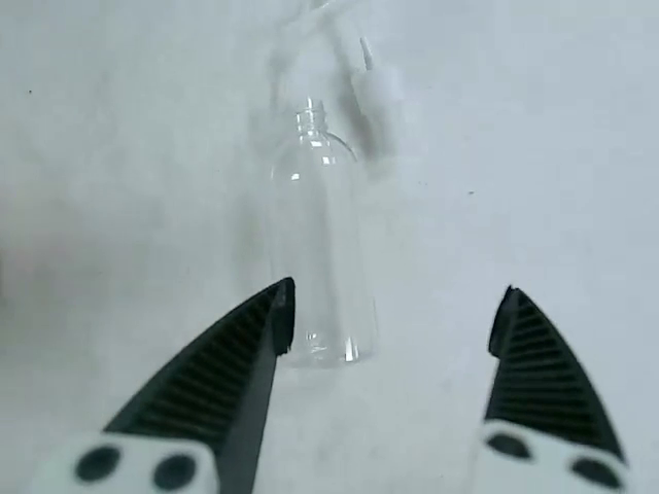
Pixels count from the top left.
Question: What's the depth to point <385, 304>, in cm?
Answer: 23.4 cm

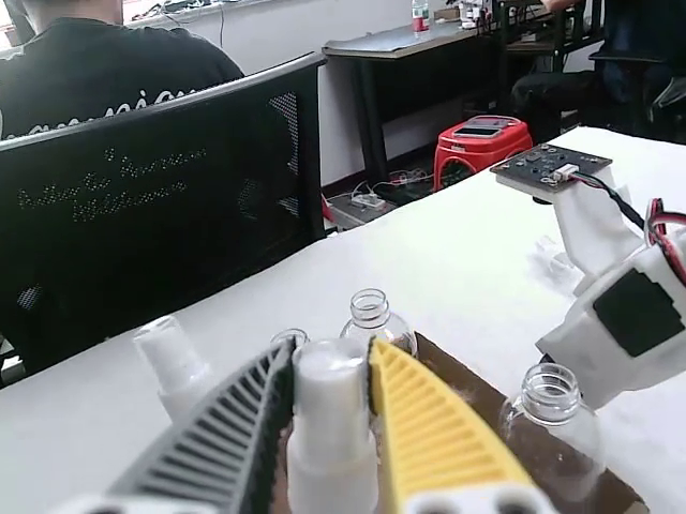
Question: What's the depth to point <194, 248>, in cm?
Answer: 63.3 cm

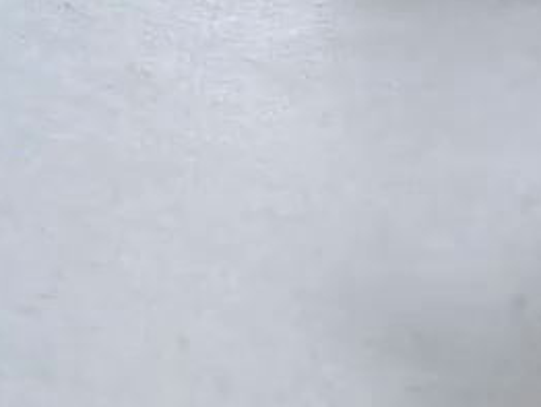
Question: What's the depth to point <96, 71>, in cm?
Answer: 39.6 cm

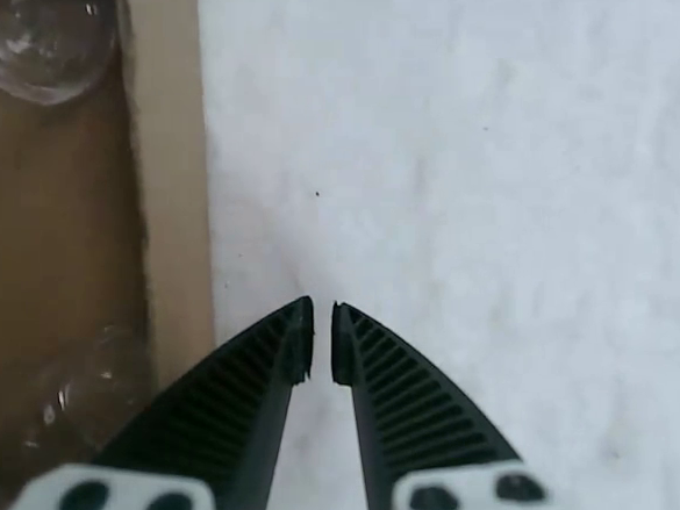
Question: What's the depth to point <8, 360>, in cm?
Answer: 14.4 cm

